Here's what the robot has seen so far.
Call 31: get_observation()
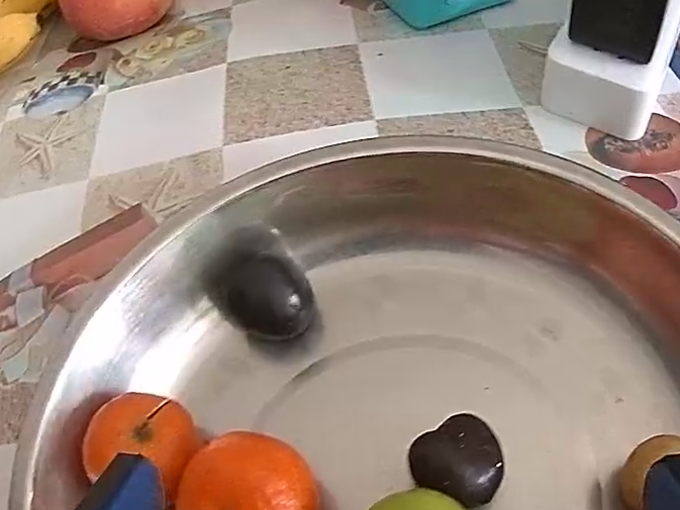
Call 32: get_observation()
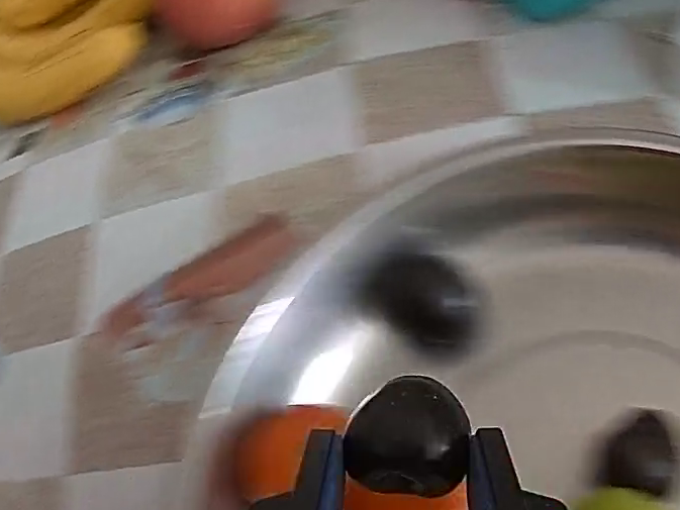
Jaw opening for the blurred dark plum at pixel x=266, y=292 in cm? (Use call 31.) 3.4
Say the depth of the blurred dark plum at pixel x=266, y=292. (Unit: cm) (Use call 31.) 19.7
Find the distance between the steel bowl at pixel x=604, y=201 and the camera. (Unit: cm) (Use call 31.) 19.3
